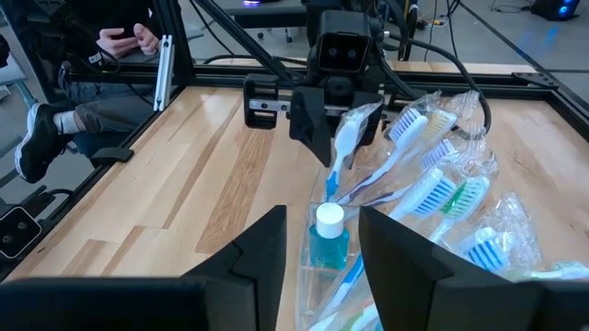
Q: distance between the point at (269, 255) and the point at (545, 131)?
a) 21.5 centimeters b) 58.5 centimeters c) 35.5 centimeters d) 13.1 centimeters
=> b) 58.5 centimeters
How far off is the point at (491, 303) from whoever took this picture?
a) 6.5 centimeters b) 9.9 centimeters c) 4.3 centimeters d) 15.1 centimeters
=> c) 4.3 centimeters
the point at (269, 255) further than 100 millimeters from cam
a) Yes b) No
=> b) No
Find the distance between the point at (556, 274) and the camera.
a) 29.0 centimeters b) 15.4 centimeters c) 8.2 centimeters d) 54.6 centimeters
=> a) 29.0 centimeters
